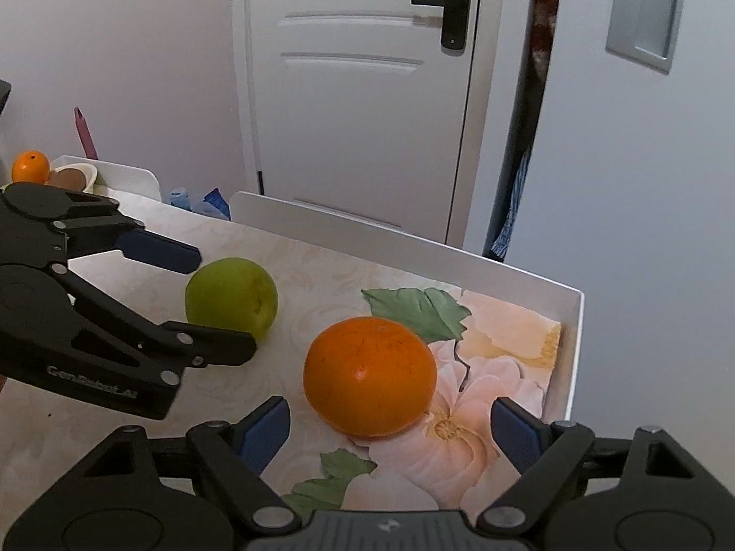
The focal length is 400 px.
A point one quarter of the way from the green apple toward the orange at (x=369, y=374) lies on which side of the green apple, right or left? right
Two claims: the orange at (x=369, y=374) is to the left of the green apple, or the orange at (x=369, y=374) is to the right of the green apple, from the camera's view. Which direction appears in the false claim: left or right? left
